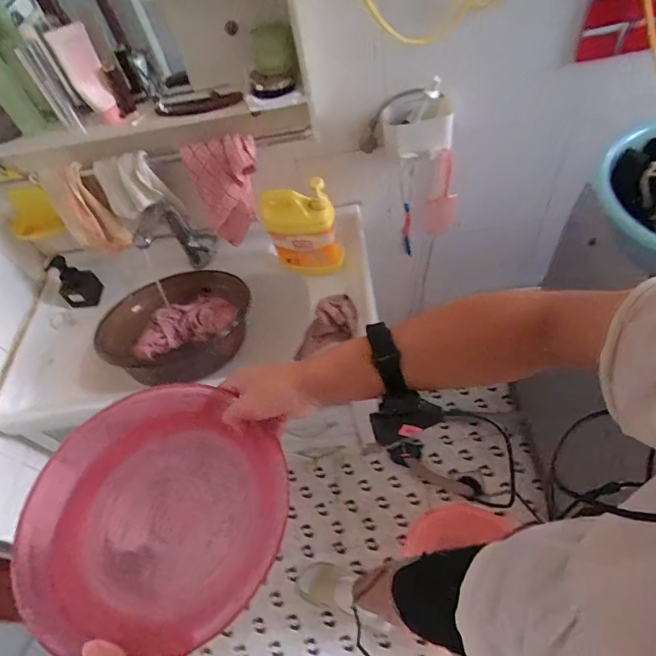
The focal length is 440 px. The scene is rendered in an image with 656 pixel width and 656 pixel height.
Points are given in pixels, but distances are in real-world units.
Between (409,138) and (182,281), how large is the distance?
1.888 ft

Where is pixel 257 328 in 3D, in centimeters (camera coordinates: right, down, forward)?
(-16.9, 0.1, 105.1)

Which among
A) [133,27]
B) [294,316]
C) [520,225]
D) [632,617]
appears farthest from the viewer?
[133,27]

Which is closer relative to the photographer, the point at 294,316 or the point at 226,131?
the point at 226,131

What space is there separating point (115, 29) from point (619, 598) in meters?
2.071

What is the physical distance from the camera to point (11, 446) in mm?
894

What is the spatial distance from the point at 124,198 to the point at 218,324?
0.999 ft

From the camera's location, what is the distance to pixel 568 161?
1.036 metres

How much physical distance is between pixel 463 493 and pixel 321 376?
3.555 feet

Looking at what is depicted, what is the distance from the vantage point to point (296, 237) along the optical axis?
2.904 ft

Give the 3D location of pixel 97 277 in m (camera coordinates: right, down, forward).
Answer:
(-0.540, -0.118, 1.024)

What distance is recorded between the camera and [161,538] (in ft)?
1.500

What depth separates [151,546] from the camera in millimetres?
450

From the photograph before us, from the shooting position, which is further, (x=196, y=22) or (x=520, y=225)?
(x=520, y=225)

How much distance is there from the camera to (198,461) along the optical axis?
1.642 feet

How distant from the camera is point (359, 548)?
4.210ft

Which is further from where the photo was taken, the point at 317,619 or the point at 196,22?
the point at 317,619

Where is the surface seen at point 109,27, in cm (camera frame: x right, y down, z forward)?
(-78.0, -107.0, 155.6)

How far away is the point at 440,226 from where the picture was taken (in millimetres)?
1099

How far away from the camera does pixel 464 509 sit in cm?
120.3

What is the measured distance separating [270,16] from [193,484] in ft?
2.167

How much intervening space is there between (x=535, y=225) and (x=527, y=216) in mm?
46

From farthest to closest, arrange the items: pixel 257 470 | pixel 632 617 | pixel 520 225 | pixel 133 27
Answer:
pixel 133 27 > pixel 520 225 > pixel 257 470 > pixel 632 617
